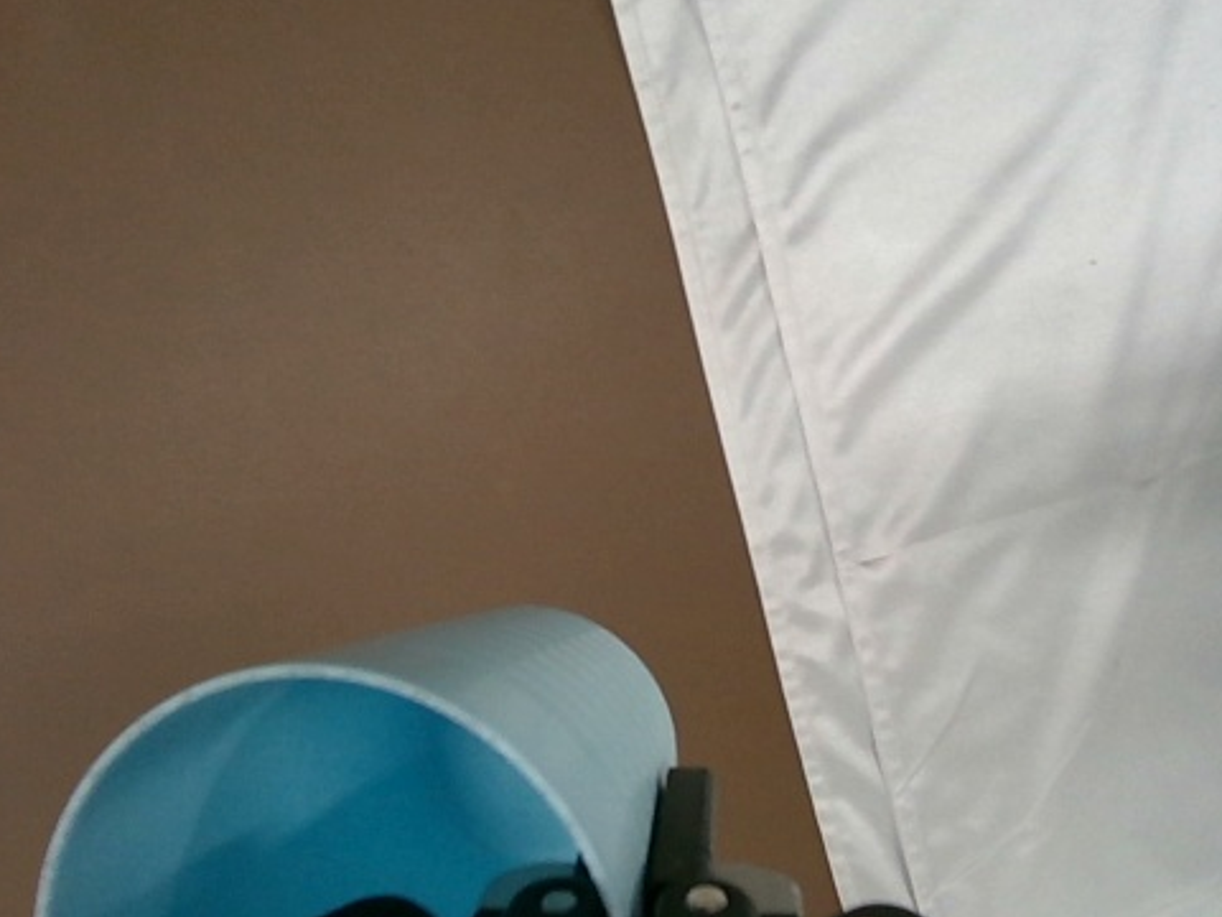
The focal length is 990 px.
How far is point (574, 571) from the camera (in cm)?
54.1
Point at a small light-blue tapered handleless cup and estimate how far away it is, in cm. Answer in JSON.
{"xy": [367, 813], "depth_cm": 18.7}
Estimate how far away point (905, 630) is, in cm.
53.2
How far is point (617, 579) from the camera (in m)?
0.54
